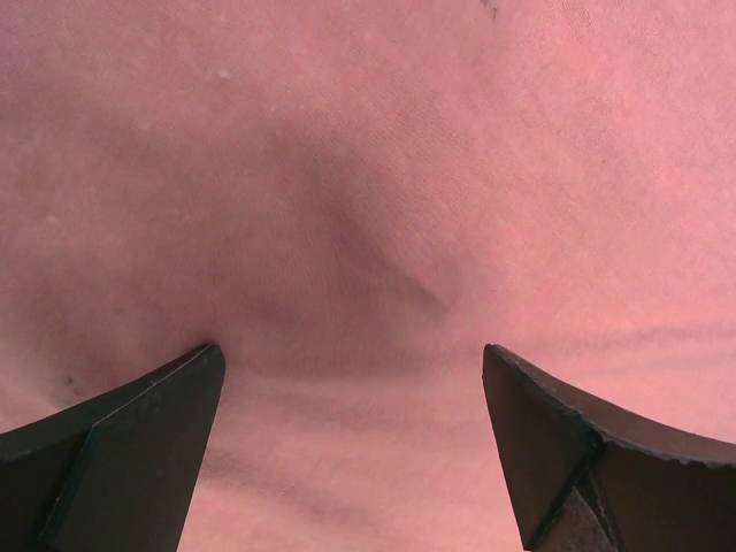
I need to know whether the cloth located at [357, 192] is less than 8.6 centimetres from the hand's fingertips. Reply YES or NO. YES
